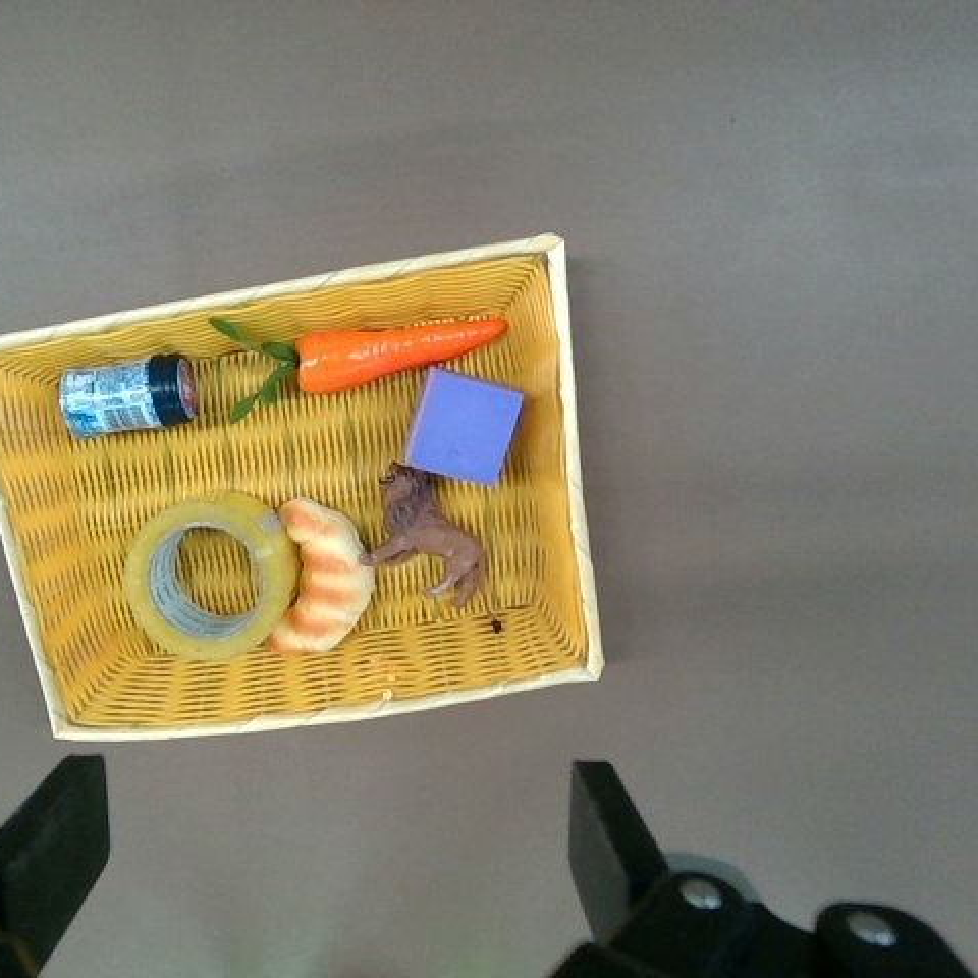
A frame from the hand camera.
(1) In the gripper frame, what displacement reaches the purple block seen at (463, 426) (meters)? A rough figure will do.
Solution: Right: 0.06 m, then up: 0.06 m, then forward: 0.35 m.
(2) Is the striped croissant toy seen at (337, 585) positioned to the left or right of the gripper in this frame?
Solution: Left.
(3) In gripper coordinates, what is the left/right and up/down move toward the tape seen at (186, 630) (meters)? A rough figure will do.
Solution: Left: 0.13 m, then down: 0.08 m.
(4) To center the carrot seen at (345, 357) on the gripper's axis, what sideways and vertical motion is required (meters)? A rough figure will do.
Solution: Left: 0.02 m, then up: 0.11 m.
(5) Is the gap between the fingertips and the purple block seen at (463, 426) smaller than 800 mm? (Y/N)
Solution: Y.
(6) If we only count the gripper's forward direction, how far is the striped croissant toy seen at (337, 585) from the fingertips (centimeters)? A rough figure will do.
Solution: 38 cm.
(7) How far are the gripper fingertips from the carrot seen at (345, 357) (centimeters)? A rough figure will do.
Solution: 38 cm.
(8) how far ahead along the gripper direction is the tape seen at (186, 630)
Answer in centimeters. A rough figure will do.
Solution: 38 cm.
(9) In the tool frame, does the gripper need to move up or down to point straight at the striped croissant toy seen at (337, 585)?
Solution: Down.
